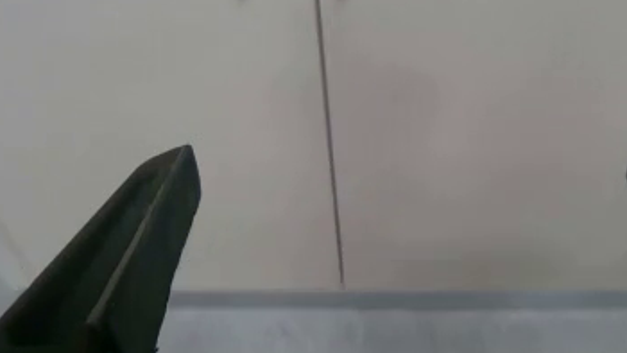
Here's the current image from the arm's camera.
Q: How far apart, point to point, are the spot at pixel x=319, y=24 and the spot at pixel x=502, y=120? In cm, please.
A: 20.1 centimeters
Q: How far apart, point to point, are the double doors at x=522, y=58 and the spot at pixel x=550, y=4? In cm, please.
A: 5.4 centimeters
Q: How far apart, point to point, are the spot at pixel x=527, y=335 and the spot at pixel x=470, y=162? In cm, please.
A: 38.0 centimeters
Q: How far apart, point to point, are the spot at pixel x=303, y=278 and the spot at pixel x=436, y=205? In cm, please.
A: 21.5 centimeters
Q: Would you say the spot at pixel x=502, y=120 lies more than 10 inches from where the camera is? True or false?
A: True
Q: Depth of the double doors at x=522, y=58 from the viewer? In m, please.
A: 0.504 meters
